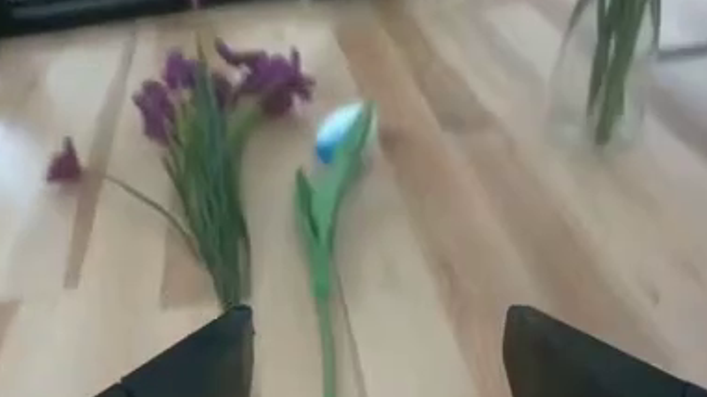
Operator: What is the depth value of pixel (398, 360)?
Options: 25.8 centimeters | 13.2 centimeters
Robot: 25.8 centimeters
Operator: What distance is pixel (594, 119) from the camera at?
Options: 81.0 centimeters | 54.5 centimeters | 36.7 centimeters
Robot: 36.7 centimeters
Operator: Can you measure pixel (594, 119) to pixel (398, 360)?
Options: 9.3 centimeters | 43.7 centimeters | 20.2 centimeters
Robot: 20.2 centimeters
Operator: Give me the direct distance from pixel (286, 364) to pixel (242, 234).
Options: 9.0 centimeters | 19.0 centimeters
Robot: 9.0 centimeters
Operator: Compared with pixel (286, 364), is pixel (440, 240) farther from the camera?
Options: No | Yes
Robot: Yes
Operator: Let me know the depth of pixel (264, 290).
Options: 13.8 centimeters | 29.5 centimeters | 133.6 centimeters | 62.7 centimeters
Robot: 29.5 centimeters
Operator: Estimate the distance between the camera and pixel (82, 320).
Options: 16.1 centimeters | 28.5 centimeters
Robot: 28.5 centimeters
